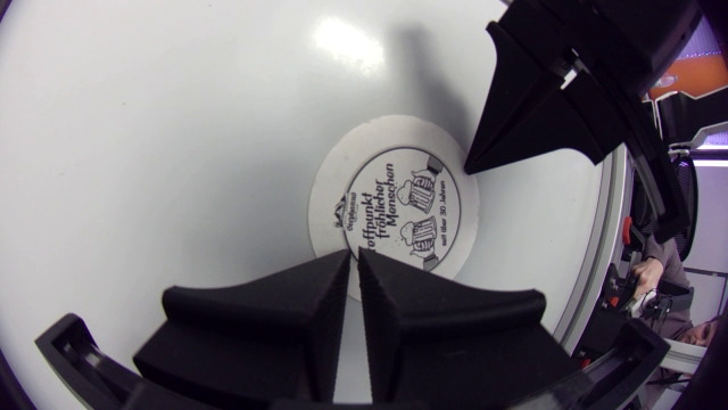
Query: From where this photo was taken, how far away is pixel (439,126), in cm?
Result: 13.7
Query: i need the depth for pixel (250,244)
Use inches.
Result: 4.3
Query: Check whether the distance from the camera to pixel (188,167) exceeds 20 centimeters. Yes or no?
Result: No
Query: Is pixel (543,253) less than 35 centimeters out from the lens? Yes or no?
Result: Yes
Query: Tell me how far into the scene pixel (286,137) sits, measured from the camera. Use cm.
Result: 11.4
